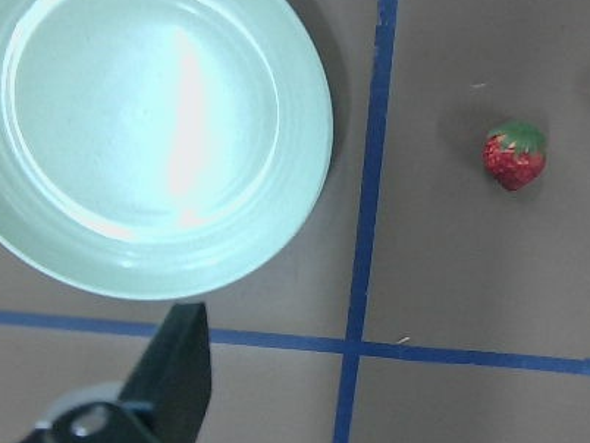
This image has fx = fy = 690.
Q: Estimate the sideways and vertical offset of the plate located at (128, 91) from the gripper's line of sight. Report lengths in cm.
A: left 13.7 centimetres / up 2.8 centimetres
